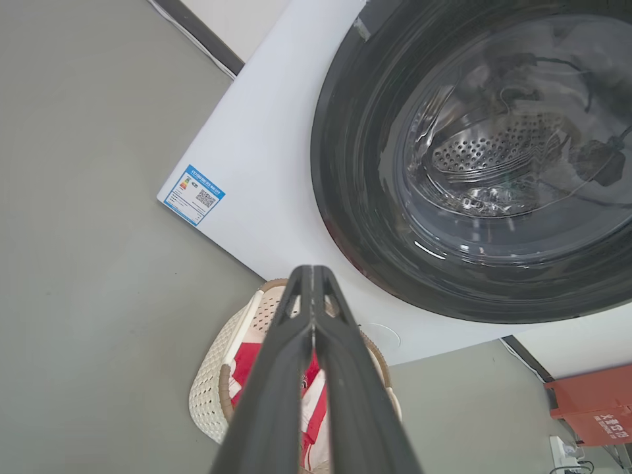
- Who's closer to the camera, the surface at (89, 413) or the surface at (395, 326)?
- The surface at (89, 413).
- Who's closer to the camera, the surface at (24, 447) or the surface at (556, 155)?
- The surface at (24, 447).
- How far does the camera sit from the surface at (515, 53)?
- 0.34 metres.
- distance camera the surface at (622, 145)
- 0.37 metres.
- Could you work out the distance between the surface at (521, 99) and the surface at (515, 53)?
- 0.06 metres.
